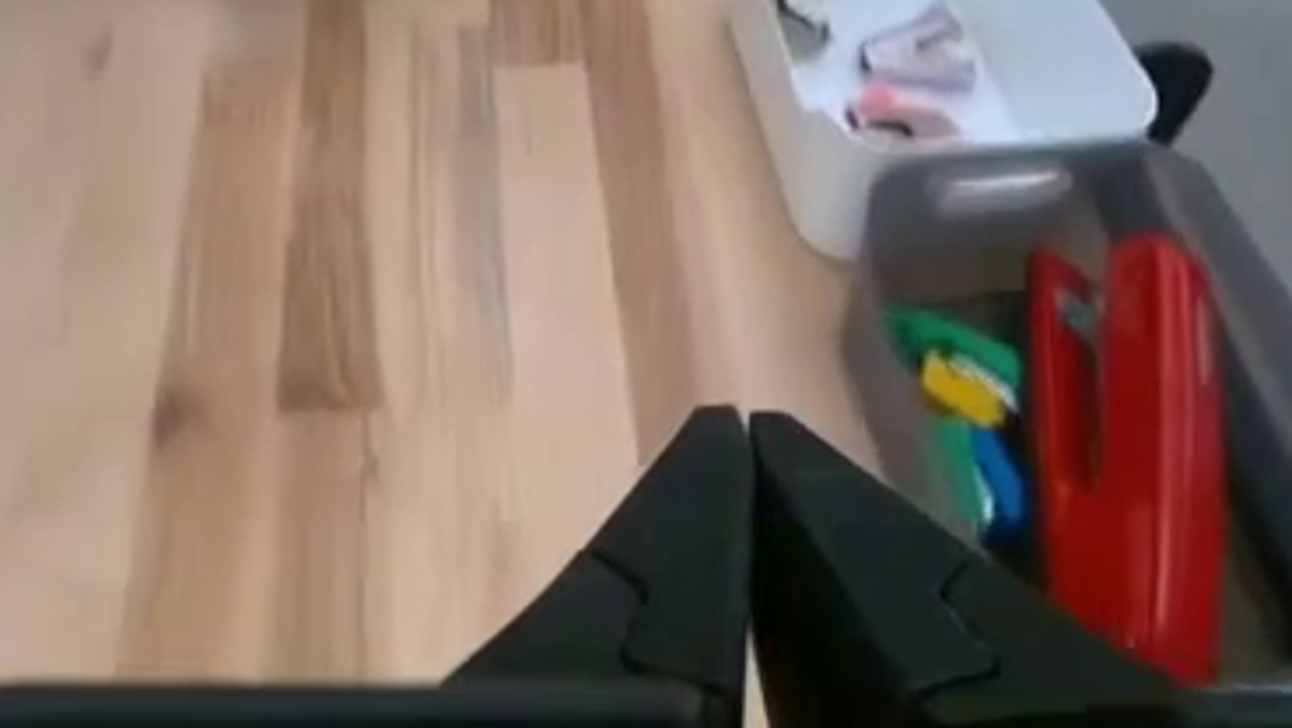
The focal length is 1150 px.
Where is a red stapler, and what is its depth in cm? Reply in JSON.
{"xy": [1122, 407], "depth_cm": 39.2}
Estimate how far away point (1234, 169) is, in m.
1.786
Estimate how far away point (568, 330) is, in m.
0.453
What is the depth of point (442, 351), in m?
0.441
